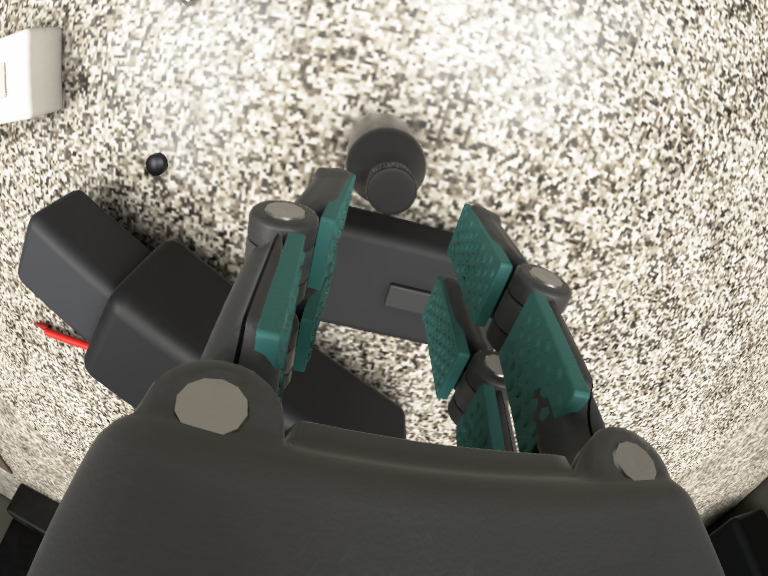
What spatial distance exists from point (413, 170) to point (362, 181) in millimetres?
32

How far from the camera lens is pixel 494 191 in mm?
339

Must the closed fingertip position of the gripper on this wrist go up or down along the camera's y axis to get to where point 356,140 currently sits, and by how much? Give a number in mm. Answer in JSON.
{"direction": "up", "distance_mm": 90}

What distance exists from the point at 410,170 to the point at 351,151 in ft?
0.136

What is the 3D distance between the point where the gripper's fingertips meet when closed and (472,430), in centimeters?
5.6

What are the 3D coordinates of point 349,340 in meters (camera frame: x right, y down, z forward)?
(-0.038, 0.058, 0.429)

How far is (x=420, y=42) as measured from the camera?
0.273 m

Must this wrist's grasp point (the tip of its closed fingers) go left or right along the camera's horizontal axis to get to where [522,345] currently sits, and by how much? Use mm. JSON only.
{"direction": "right", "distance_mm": 28}

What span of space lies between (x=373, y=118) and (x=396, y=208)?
10.7 cm

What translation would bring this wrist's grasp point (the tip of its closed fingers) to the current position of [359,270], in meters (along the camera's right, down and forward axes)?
(-0.023, -0.010, 0.192)

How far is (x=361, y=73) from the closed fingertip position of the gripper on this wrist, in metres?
0.233

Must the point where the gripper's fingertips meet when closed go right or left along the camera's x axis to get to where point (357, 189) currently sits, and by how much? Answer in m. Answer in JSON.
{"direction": "left", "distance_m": 0.020}

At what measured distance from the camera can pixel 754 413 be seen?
0.550 metres

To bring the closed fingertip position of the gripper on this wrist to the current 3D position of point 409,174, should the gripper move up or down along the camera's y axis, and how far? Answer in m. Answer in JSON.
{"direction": "up", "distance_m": 0.056}

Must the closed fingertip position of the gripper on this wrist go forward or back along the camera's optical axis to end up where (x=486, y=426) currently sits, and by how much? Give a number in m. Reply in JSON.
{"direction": "back", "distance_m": 0.040}

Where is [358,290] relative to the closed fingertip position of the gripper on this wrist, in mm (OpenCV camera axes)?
(-24, 7, 202)

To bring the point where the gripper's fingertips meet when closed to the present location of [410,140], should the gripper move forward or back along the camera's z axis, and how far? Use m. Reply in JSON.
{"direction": "forward", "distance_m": 0.108}

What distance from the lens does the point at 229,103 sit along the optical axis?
0.976 feet

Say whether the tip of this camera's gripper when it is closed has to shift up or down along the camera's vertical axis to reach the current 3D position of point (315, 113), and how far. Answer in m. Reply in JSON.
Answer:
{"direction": "up", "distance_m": 0.142}

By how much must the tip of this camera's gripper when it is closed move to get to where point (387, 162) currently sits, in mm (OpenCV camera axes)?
(-1, -65, 82)
